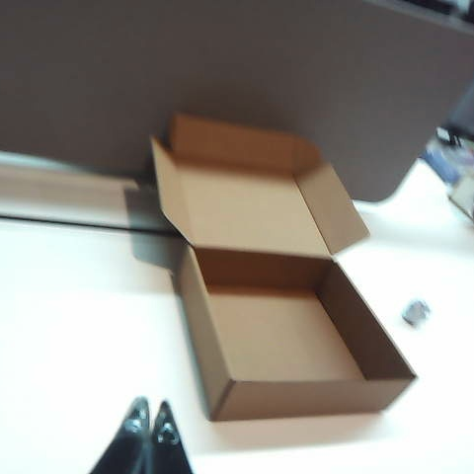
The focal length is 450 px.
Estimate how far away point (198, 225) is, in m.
0.560
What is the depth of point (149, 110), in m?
0.654
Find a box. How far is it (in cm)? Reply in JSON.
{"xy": [290, 343], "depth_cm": 52.7}
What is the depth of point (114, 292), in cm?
51.5
